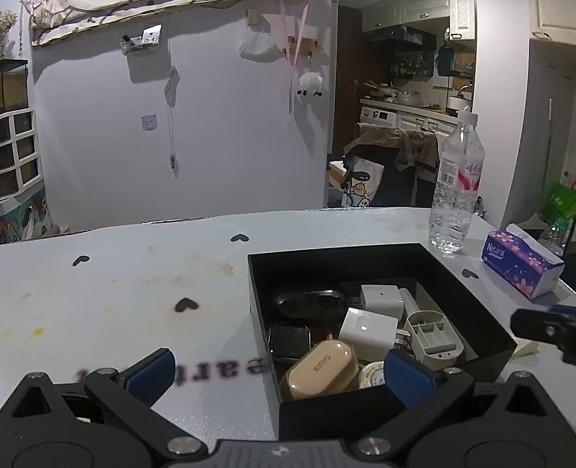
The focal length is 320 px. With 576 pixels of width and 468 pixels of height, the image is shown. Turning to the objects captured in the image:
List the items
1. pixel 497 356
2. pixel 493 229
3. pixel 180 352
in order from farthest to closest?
pixel 493 229 → pixel 180 352 → pixel 497 356

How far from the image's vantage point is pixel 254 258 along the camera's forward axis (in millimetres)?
306

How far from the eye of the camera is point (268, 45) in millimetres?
983

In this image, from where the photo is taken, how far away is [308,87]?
1045mm

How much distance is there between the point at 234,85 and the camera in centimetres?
102.8

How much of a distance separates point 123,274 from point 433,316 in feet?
1.25

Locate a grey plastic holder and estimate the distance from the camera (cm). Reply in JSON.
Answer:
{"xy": [432, 336], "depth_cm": 27.6}

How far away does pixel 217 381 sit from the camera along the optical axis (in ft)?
0.81

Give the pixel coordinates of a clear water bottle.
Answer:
(456, 186)

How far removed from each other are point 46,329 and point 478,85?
2.12 metres

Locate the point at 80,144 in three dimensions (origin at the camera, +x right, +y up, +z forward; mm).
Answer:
(-744, 352, 967)

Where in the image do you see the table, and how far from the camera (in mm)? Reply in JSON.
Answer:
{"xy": [86, 299], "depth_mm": 334}

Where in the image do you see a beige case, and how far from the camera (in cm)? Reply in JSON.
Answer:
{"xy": [320, 370], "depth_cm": 21.3}

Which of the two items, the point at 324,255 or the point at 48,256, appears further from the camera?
the point at 48,256

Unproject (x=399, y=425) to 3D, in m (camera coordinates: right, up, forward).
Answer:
(0.026, -0.043, 0.062)

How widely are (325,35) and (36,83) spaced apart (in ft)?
3.46

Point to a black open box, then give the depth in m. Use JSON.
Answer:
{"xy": [470, 302], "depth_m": 0.256}

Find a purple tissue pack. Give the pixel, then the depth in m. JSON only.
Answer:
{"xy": [521, 261], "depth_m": 0.364}

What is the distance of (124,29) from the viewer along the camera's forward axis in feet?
2.74

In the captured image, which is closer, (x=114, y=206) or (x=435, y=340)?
(x=435, y=340)

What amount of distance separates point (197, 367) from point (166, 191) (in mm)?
983

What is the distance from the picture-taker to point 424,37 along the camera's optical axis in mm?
2302

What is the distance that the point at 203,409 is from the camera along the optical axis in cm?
21.8
